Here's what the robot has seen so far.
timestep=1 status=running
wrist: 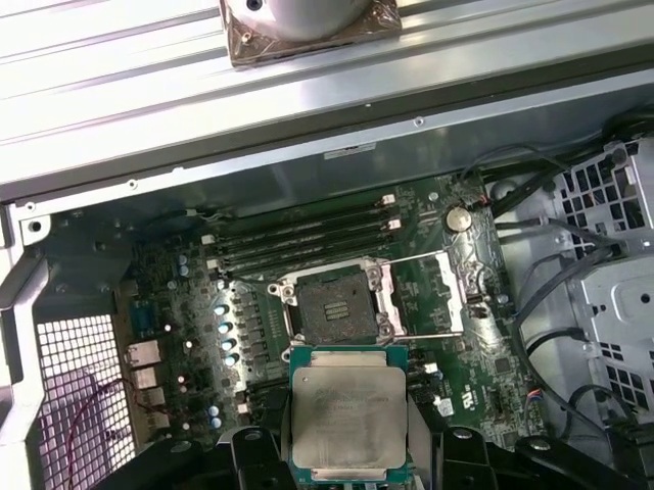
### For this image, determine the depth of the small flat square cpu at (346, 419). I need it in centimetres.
Roughly 15.2 cm

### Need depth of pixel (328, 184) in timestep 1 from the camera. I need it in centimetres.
Roughly 29.6 cm

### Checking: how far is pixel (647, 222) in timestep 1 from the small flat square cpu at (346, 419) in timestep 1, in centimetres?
Roughly 23.8 cm

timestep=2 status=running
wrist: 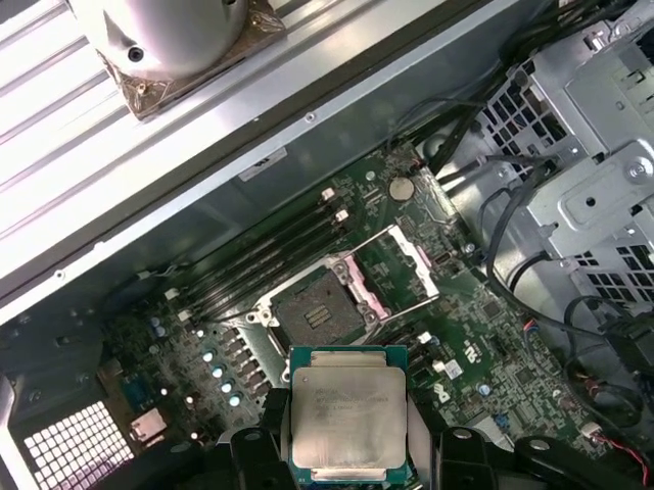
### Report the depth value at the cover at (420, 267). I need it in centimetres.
Roughly 32.5 cm

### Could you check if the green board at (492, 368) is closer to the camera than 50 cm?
Yes

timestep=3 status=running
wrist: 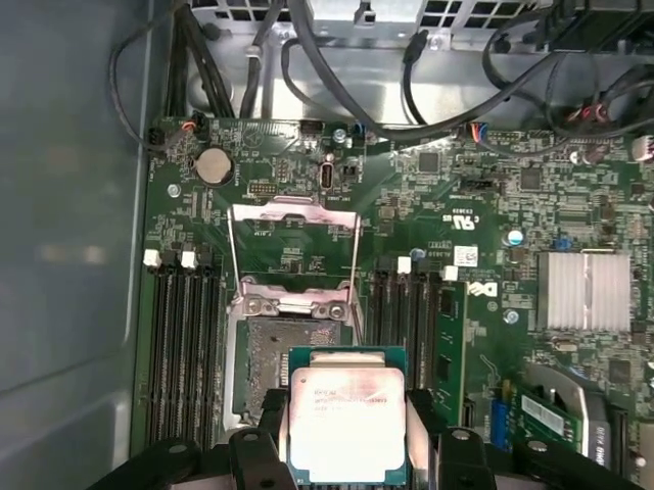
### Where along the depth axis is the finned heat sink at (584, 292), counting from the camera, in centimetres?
Roughly 21.2 cm

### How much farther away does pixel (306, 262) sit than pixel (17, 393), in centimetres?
Roughly 8.3 cm

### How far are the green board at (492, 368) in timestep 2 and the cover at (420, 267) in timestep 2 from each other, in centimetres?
Roughly 10.0 cm

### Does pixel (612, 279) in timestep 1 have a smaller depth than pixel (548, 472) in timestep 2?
No

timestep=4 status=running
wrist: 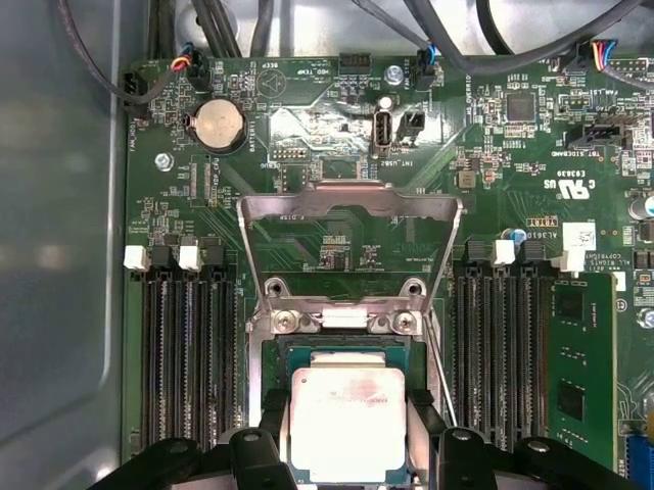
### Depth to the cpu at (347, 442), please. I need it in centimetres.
Roughly 15.1 cm

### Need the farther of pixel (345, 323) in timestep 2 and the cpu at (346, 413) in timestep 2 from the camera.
Pixel (345, 323) in timestep 2

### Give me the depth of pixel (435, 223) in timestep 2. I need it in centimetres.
Roughly 33.4 cm

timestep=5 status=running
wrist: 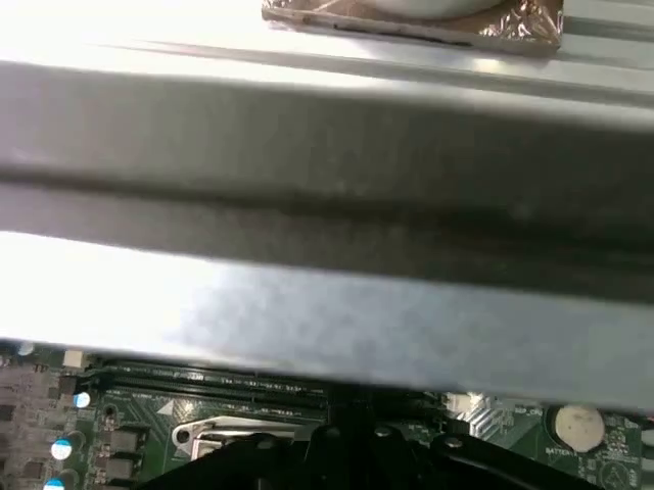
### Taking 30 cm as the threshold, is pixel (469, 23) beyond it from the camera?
No

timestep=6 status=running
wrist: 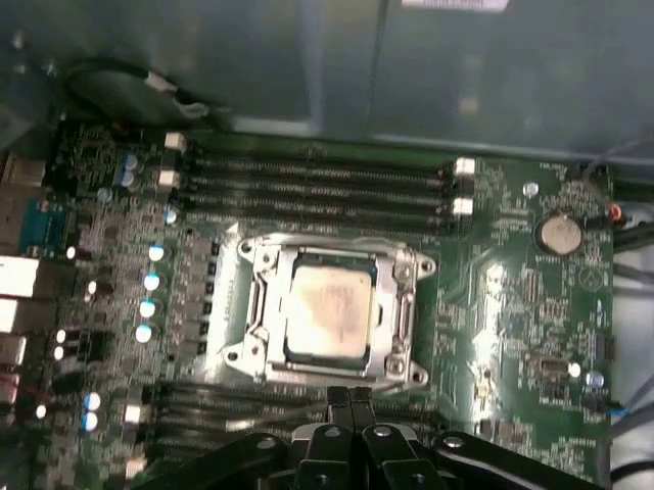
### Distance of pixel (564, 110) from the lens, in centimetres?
Roughly 16.8 cm

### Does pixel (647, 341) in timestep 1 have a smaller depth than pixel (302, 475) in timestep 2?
No

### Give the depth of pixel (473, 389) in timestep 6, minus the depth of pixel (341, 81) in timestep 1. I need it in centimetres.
-16.9 cm

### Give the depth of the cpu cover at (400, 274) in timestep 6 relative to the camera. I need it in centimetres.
Roughly 20.4 cm

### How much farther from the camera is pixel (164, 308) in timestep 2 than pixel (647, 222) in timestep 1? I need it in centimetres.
7.7 cm

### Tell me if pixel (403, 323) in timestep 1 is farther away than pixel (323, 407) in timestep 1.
Yes

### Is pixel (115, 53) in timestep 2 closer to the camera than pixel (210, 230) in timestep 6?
No

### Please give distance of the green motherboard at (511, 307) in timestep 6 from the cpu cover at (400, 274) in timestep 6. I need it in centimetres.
Roughly 5.9 cm

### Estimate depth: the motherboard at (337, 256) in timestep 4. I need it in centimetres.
Roughly 16.3 cm

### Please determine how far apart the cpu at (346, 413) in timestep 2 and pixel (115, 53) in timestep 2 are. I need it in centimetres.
Roughly 34.5 cm

